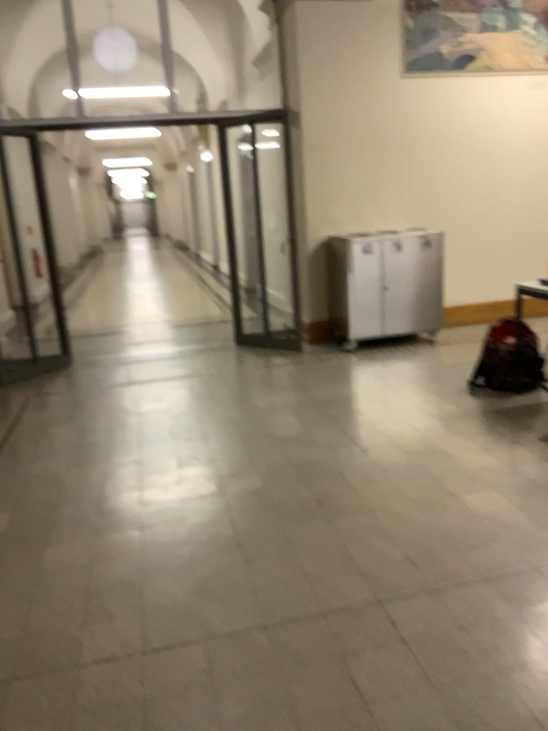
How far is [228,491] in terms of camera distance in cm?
302

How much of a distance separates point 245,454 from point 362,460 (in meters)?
0.67

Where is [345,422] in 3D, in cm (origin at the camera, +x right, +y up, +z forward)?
(45, -41, 382)

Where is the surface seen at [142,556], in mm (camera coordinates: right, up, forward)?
(-528, -809, 2482)

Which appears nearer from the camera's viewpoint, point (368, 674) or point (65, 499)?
point (368, 674)

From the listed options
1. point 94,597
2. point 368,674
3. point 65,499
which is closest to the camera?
point 368,674

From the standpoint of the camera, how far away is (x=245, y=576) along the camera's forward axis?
7.56 ft

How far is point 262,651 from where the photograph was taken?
6.28 feet

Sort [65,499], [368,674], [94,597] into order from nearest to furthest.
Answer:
[368,674] < [94,597] < [65,499]

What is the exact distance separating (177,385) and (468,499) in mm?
2693

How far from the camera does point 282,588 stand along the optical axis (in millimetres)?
2225

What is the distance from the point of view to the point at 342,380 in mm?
4676

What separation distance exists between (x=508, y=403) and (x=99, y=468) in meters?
2.56

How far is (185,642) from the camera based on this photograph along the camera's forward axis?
198 centimetres

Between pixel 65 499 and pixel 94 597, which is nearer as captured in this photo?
pixel 94 597

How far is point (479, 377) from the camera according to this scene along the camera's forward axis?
14.0 feet

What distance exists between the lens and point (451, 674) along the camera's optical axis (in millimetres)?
1765

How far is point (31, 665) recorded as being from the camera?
6.33ft

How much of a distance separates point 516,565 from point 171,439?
2152 millimetres

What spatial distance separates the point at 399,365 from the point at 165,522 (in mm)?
2693

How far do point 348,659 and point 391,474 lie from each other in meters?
1.30

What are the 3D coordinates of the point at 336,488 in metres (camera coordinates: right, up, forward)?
(0.31, -0.63, 2.96)
